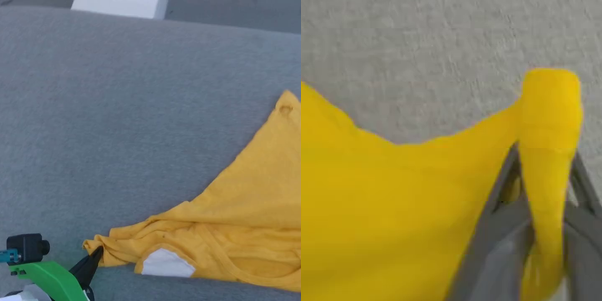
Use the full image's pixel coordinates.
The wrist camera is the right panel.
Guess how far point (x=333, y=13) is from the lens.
Roughly 16.4 cm.

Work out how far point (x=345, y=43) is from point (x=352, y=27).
That's roughly 0.7 cm.

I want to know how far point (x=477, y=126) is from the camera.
14.3 cm or so.

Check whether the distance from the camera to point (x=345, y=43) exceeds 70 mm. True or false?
True.

